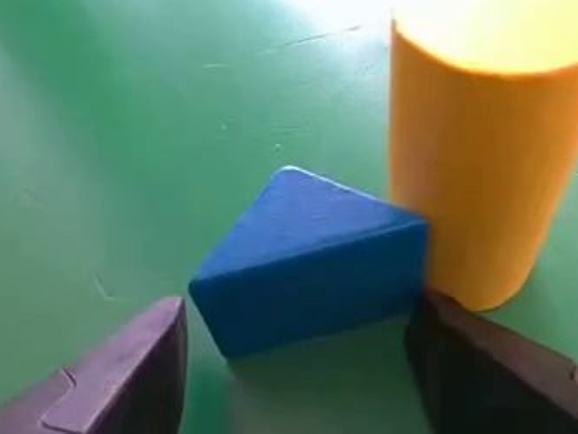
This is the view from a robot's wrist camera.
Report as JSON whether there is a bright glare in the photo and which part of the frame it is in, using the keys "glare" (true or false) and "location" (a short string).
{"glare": true, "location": "top right"}
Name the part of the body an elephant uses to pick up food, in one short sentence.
An elephant picks up food with its trunk.
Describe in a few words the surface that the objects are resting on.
A scuffed, shiny green surface
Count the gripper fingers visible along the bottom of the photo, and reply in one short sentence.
There are two gripper fingers visible.
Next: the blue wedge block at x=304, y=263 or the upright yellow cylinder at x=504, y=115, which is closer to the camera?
upright yellow cylinder
